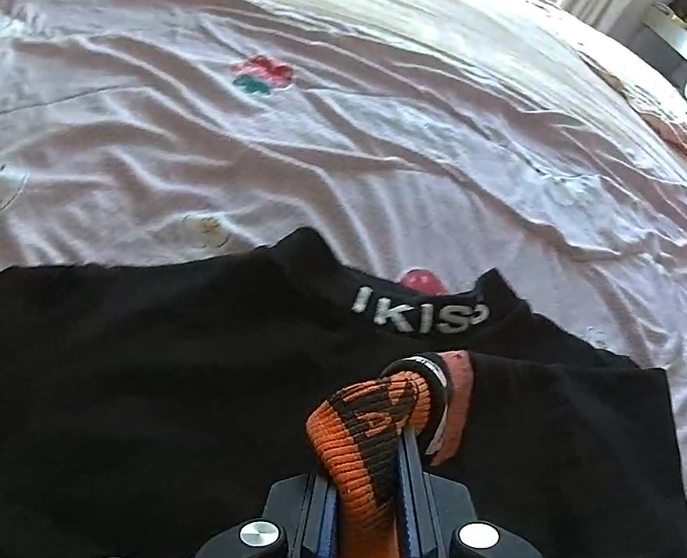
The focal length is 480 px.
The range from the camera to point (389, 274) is 0.311 meters.
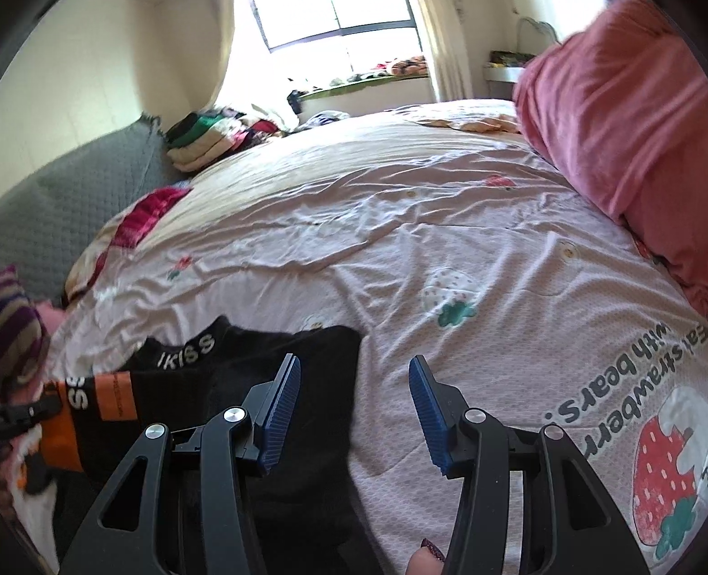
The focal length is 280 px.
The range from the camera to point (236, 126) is 1.543 meters.
